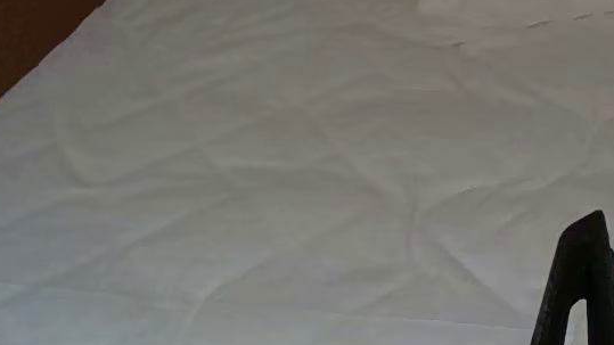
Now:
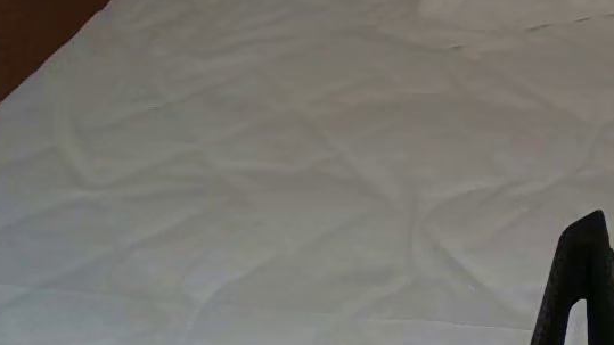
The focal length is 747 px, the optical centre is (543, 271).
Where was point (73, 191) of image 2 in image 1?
[71, 189]
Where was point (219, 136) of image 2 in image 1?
[218, 133]
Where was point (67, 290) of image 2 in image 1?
[66, 289]
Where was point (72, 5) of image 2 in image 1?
[70, 1]
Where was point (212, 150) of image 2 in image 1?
[211, 148]
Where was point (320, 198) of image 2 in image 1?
[319, 196]
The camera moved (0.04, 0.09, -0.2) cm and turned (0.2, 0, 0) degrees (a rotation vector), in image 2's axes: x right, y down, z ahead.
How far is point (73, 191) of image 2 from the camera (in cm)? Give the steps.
In image 1: (71, 189)
Lens distortion: small
Without the rotation = (71, 189) rotated by (-0.2, 0, 0) degrees = (71, 192)
Shift in x = 71 - 73 = -2 px, too small to triangulate
Depth ~ 69.4 cm
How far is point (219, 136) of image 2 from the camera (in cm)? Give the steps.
In image 1: (218, 133)
Lens distortion: small
Without the rotation = (218, 133) rotated by (-0.2, 0, 0) degrees = (218, 136)
Shift in x = 218 - 219 = -1 px, too small to triangulate
Depth ~ 75.4 cm
